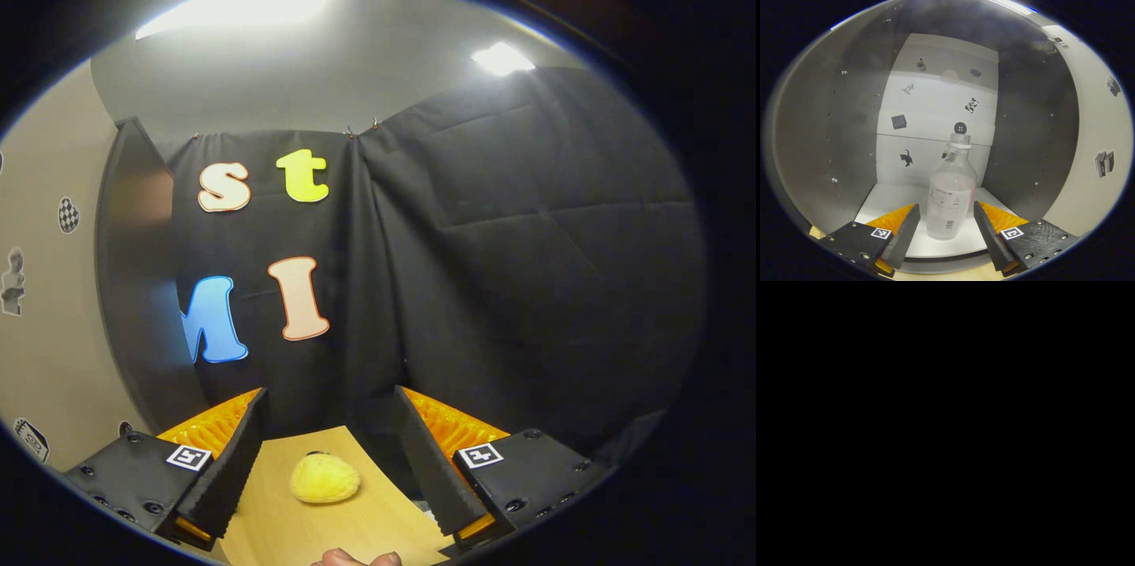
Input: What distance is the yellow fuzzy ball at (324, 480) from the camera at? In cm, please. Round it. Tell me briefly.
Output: Somewhere near 39 cm.
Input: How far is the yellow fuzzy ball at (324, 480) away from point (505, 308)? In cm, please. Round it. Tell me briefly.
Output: Best guess: 66 cm.
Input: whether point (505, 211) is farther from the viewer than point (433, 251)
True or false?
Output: false
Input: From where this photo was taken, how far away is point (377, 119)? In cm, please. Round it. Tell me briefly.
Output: Maybe 102 cm.
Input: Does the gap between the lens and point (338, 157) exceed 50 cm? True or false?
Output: true
